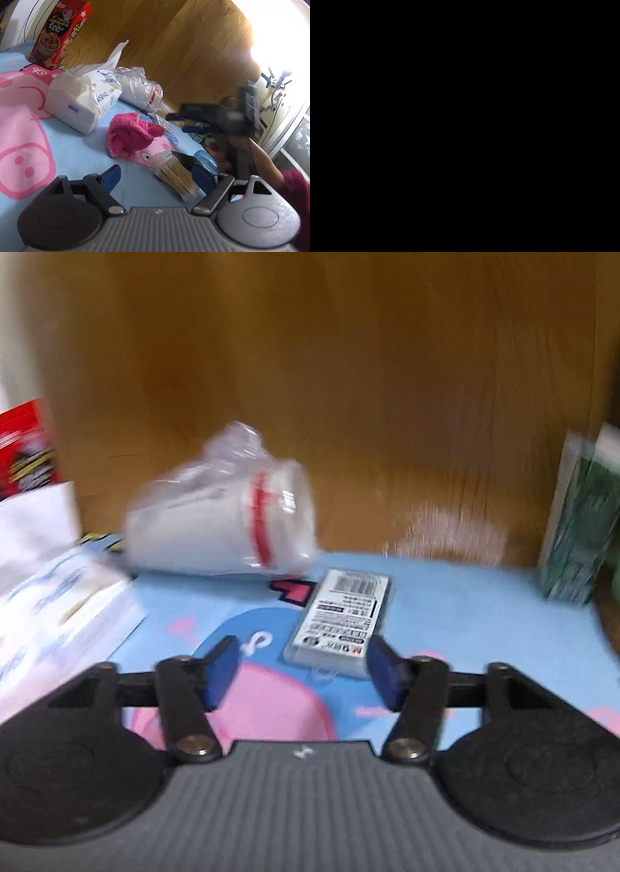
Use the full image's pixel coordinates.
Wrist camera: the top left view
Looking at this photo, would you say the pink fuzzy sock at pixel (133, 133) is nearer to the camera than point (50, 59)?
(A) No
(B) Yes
(B) Yes

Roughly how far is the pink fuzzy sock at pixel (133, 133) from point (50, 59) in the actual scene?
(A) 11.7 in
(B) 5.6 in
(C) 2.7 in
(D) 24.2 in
(A) 11.7 in

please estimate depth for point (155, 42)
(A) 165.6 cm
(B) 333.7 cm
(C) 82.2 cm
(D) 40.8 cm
(D) 40.8 cm

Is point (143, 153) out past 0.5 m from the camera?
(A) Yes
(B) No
(B) No

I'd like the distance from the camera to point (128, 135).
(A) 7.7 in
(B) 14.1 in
(A) 7.7 in

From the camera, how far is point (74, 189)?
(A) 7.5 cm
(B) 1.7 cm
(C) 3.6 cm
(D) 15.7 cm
(A) 7.5 cm

